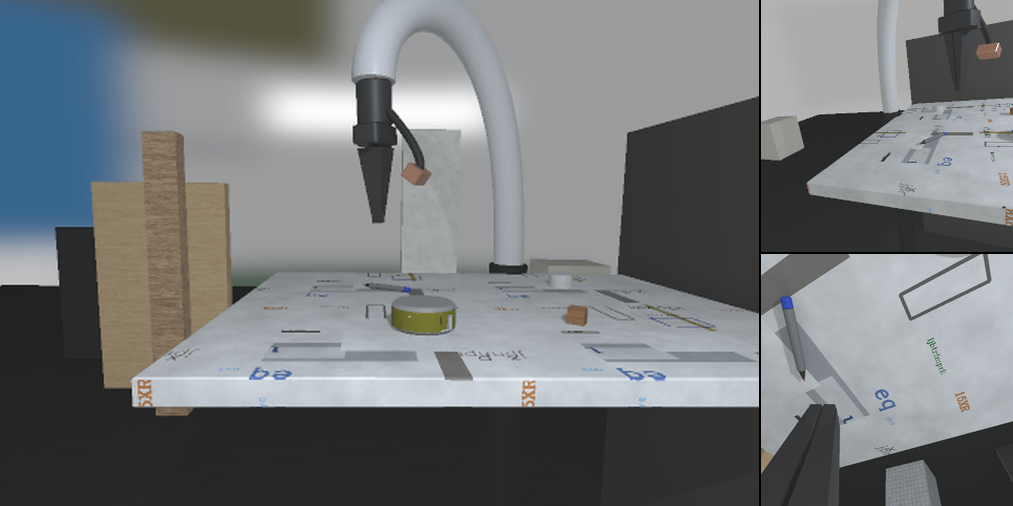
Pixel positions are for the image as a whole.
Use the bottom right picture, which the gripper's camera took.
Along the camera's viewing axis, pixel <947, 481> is 2.162 metres out.
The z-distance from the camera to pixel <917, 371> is 0.234 metres.
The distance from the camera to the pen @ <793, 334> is 0.194 metres.
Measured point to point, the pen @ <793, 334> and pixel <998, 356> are 0.233 metres apart.
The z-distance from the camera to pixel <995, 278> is 0.174 metres.
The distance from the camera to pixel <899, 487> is 1.781 metres.
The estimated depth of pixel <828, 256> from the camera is 0.163 metres.
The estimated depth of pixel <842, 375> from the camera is 0.239 metres.
